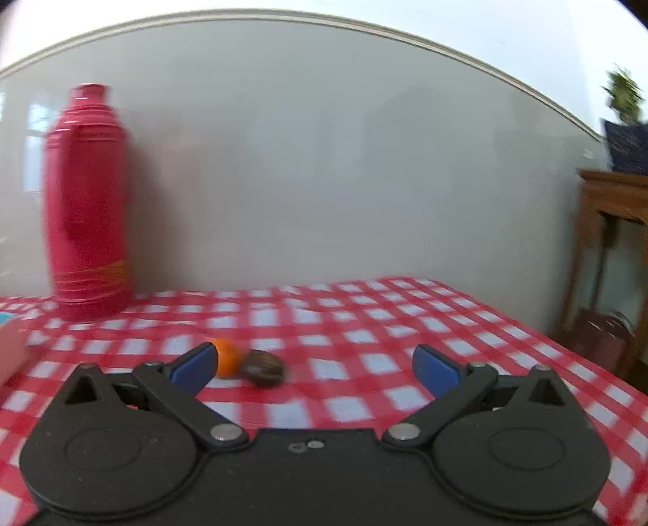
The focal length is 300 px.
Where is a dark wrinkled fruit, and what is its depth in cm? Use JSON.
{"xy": [262, 367], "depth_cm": 25.7}
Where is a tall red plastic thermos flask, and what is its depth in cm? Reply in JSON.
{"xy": [86, 143], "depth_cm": 29.1}
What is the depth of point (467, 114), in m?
0.57
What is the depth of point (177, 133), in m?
0.45
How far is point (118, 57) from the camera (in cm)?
37.4
